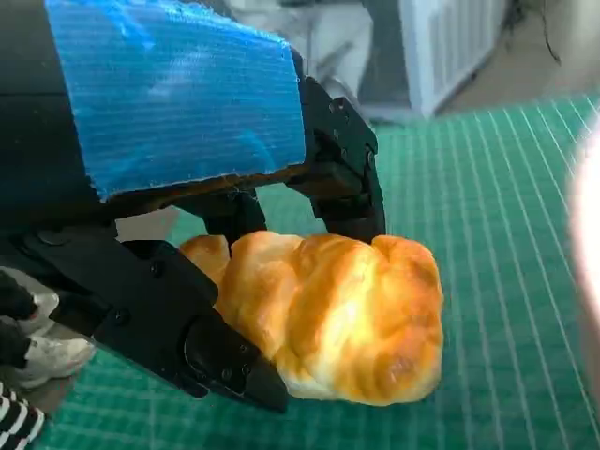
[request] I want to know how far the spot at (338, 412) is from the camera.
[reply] It's 14.8 cm away.
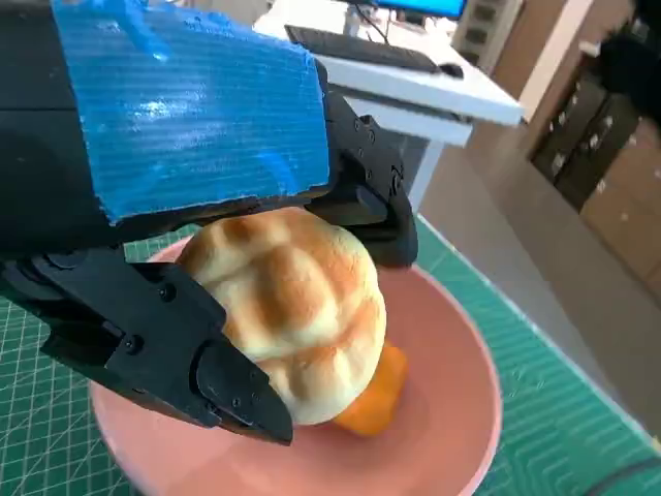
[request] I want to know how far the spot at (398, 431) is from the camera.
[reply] It's 23.5 cm away.
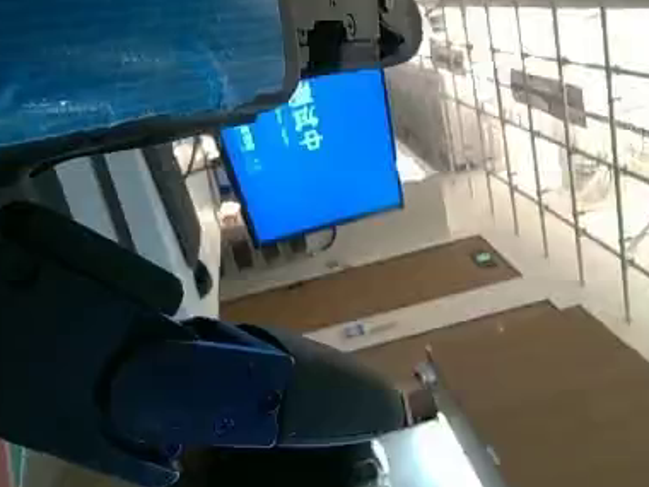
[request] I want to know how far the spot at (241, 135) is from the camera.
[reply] It's 143.1 cm away.
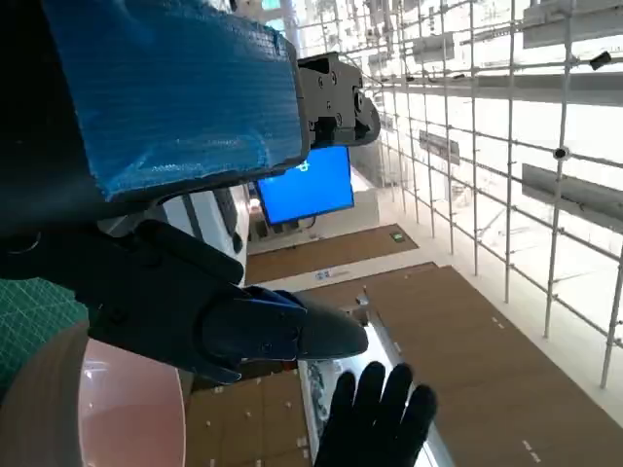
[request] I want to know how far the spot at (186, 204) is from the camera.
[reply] It's 114.8 cm away.
